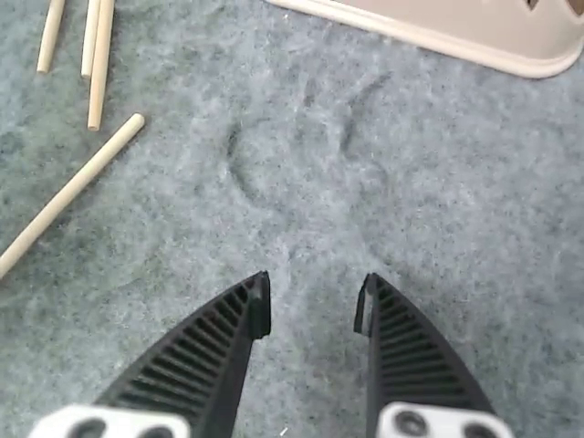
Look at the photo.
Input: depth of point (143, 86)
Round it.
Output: 0.18m.
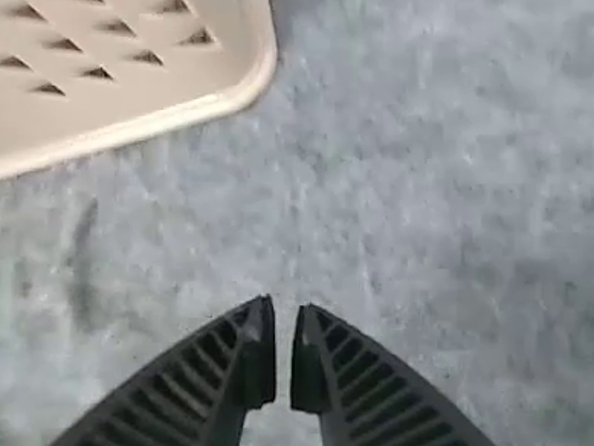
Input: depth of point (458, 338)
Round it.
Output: 0.17m.
